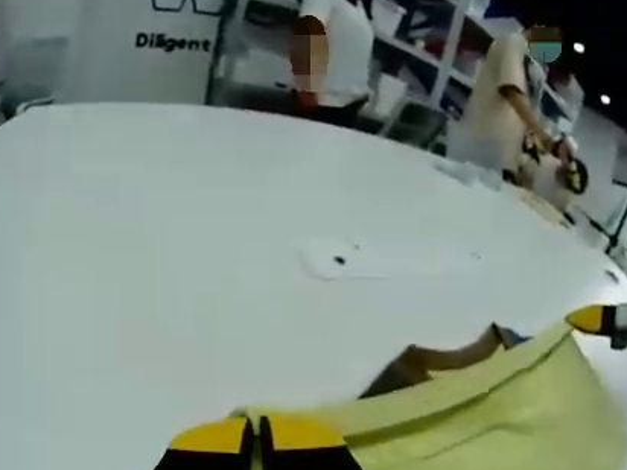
The yellow garment seen at column 504, row 438 and the white table seen at column 139, row 256: which one is nearer to the camera?
the yellow garment
Tell me the distance between the white table seen at column 139, row 256 and the yellow garment seen at column 504, row 438.
26.7 cm
The spot at pixel column 130, row 110 vs the spot at pixel column 203, row 145: is the first one farther from the camera?
yes
Depth check: is the spot at pixel column 510, row 356 in front of the spot at pixel column 397, row 134 from the camera's point of view?
yes
Find which of the spot at pixel column 117, row 35 and the spot at pixel column 236, row 137 lies farther from the camera.
the spot at pixel column 117, row 35
Give me the depth of the spot at pixel column 376, row 63.
246.4 cm
